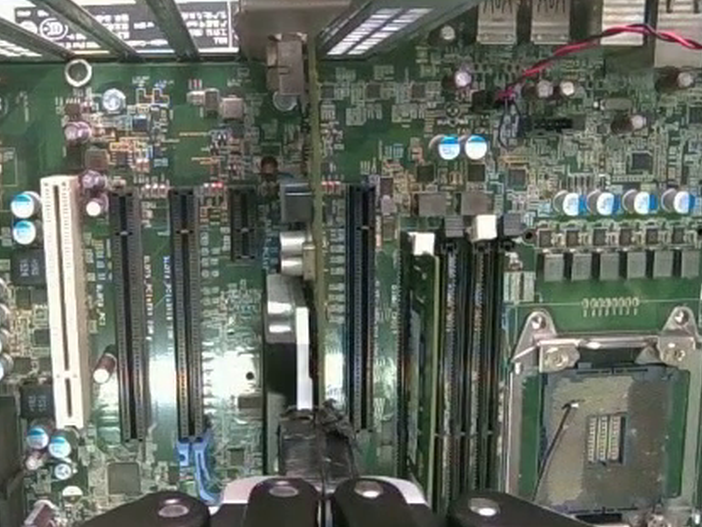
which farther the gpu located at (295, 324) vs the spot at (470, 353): spot at (470, 353)
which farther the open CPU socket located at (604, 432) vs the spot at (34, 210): open CPU socket located at (604, 432)
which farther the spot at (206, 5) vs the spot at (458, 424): spot at (458, 424)
